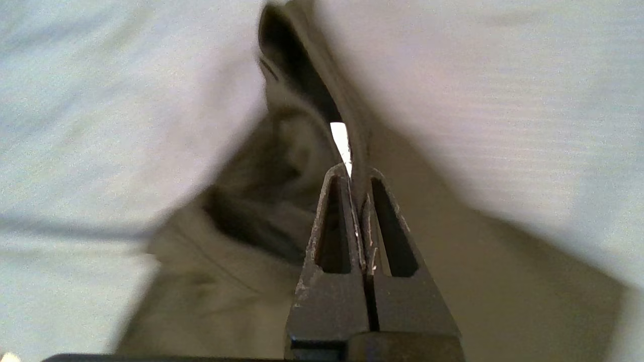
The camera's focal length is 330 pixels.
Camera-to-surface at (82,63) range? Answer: approx. 195 mm
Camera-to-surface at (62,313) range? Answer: approx. 196 mm
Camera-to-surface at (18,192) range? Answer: approx. 191 mm
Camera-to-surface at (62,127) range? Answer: approx. 193 mm
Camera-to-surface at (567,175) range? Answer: approx. 227 mm
